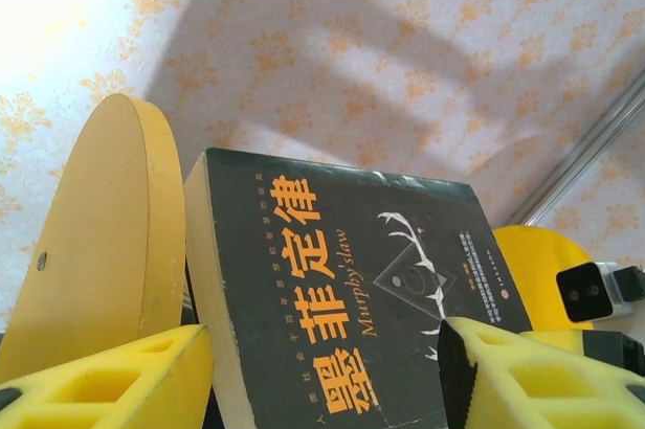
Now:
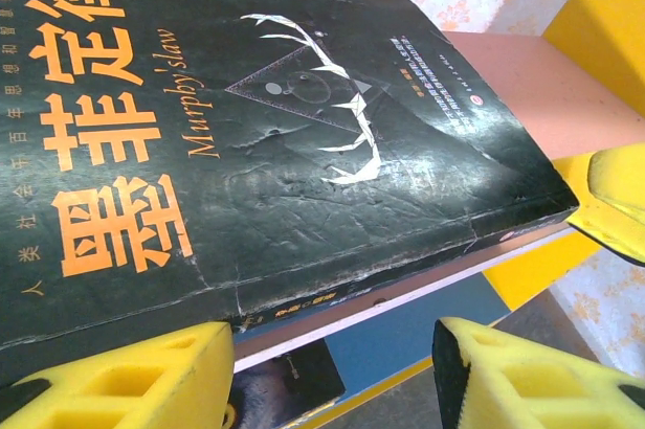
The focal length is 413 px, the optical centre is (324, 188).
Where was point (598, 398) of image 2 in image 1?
on the gripper
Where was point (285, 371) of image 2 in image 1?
out of view
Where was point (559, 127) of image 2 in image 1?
hidden
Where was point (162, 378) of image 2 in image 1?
on the gripper
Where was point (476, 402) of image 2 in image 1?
on the gripper
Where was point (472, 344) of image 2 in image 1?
on the gripper
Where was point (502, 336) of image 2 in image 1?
on the gripper
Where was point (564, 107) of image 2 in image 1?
hidden
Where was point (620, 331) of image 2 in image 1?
out of view
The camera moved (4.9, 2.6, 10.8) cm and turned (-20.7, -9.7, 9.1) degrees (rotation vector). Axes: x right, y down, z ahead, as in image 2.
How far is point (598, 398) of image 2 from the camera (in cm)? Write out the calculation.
Same point in image 1: it moves with the camera, so can't triangulate
Estimated depth ≈ 5.9 cm
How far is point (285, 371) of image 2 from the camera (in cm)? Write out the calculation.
Same point in image 1: out of view, so can't triangulate
Estimated depth ≈ 34.4 cm
